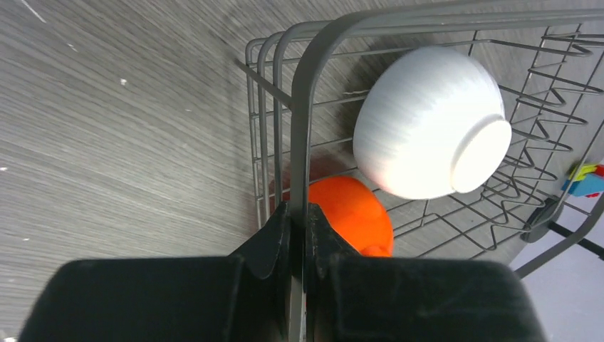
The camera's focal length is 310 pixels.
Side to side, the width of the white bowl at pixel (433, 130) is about 10.1 cm.
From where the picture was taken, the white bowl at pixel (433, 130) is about 18.5 cm away.
